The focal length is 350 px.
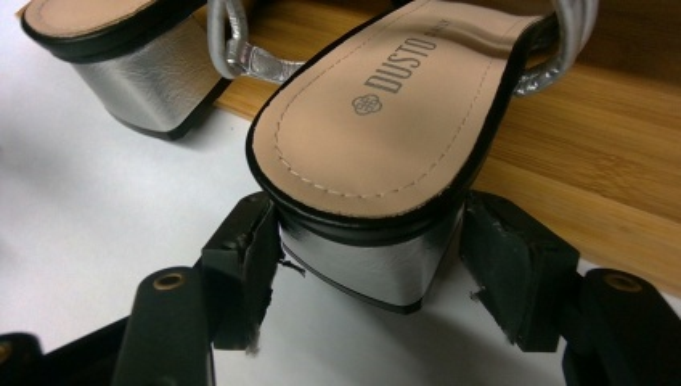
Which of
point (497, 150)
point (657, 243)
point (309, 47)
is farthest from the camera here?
point (309, 47)

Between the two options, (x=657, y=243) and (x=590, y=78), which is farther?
(x=590, y=78)

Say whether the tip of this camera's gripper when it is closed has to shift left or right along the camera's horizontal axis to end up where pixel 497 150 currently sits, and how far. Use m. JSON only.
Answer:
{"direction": "right", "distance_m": 0.053}

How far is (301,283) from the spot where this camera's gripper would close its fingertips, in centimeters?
4.1

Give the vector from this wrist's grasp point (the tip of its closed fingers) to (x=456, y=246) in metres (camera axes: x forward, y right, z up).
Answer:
(0.007, 0.031, -0.012)

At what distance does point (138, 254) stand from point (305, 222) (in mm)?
111

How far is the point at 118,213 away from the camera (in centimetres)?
16.3

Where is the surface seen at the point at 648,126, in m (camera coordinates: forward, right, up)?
(0.131, 0.117, 0.025)

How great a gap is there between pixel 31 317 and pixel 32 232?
0.141 feet

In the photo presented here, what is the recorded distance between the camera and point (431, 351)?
114mm

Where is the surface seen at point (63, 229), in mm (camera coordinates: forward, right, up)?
(164, -131, -17)

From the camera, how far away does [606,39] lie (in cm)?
15.4

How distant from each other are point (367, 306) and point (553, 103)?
11.2cm

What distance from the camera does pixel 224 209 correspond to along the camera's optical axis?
0.501 ft

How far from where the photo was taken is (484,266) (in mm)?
82

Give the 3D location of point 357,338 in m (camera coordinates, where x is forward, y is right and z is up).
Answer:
(0.120, 0.006, -0.050)

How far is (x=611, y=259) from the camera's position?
111 mm

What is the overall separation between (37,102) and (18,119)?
0.57 inches

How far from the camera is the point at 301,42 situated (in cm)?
18.5

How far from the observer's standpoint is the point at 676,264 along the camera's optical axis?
0.105 metres

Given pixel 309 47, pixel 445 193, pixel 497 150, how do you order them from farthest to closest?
pixel 309 47 > pixel 497 150 > pixel 445 193

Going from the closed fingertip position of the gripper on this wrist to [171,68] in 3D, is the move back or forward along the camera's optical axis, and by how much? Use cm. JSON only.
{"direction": "forward", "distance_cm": 3.0}

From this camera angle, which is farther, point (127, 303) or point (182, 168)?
point (182, 168)

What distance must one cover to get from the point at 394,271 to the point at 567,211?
0.074m

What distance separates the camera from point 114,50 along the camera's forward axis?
0.124 metres

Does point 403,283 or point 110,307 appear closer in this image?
point 403,283

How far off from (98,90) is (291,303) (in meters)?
0.116
